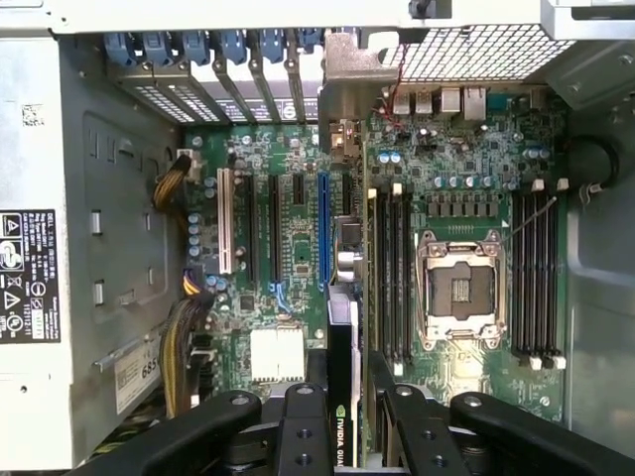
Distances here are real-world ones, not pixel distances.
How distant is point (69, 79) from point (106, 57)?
0.036 m

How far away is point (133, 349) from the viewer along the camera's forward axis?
24.6 cm

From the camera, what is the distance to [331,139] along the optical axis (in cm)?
30.5

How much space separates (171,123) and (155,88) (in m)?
0.076

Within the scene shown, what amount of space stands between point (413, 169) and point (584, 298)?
17.3 centimetres

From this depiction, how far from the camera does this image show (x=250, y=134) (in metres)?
0.324

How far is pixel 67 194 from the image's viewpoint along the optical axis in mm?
188

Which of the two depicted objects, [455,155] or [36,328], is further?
[455,155]

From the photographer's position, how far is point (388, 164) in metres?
0.324

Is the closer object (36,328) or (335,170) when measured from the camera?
(36,328)

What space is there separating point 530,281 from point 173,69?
0.312 m

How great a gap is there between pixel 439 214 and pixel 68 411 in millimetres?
283

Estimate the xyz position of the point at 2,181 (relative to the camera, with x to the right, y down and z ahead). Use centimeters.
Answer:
(-15.0, -2.9, 18.4)

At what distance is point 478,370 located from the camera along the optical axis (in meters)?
0.335

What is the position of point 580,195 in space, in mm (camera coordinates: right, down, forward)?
(212, -37, 314)

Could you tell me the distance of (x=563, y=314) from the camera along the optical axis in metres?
0.330

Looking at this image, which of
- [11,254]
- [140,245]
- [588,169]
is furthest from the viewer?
[588,169]

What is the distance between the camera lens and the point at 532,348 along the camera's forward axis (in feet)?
1.082

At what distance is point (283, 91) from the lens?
0.254m

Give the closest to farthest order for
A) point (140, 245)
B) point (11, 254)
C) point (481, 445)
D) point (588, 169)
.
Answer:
point (481, 445), point (11, 254), point (140, 245), point (588, 169)

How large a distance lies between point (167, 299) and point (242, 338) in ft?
0.237

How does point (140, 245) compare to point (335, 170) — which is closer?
point (140, 245)

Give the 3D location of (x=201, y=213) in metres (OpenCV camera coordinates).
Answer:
(-0.097, -0.024, 0.326)
